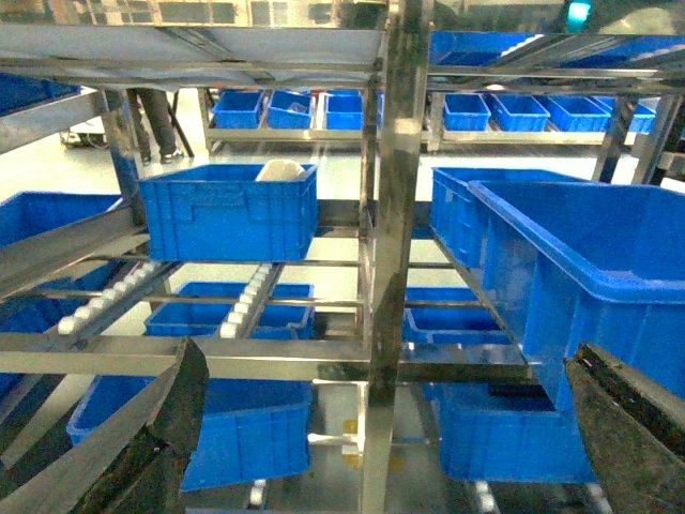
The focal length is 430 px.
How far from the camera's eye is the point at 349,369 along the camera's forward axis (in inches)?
22.44

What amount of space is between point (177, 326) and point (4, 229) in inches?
22.32

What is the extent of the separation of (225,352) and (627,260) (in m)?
0.75

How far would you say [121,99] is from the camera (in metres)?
1.07

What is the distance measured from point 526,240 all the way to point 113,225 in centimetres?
101.7

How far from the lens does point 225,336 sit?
0.61 m

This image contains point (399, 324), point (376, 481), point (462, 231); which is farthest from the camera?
point (462, 231)

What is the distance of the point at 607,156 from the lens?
3.742 ft

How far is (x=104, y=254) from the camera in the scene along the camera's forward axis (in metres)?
1.05

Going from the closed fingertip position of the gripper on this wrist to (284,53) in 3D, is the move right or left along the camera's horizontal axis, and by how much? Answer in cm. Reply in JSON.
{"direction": "left", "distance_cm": 9.7}

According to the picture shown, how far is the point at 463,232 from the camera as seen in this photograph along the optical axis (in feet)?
2.84

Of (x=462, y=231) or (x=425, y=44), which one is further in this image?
(x=462, y=231)

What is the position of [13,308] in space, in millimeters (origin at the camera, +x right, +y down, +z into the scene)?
(-643, 81, 808)

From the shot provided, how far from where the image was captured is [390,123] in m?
0.42

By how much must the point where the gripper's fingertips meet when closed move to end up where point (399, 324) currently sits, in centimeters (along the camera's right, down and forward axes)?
(4.8, 4.9, 42.4)

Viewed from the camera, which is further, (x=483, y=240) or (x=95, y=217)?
(x=95, y=217)

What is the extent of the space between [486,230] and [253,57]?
0.45 meters

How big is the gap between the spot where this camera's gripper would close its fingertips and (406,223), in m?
0.37

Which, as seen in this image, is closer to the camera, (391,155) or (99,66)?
(391,155)

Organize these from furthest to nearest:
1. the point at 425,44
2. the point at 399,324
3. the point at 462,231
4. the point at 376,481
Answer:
the point at 462,231, the point at 376,481, the point at 399,324, the point at 425,44

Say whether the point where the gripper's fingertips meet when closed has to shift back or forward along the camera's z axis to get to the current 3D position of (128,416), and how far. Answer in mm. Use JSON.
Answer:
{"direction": "back", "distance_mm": 23}

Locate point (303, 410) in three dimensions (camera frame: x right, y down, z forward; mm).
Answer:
(-94, 275, 817)

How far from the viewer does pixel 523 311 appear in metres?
0.55

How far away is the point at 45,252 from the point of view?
890mm

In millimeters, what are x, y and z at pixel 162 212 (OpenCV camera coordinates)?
(-369, -104, 831)

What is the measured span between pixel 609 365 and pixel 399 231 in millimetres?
383

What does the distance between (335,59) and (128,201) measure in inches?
34.38
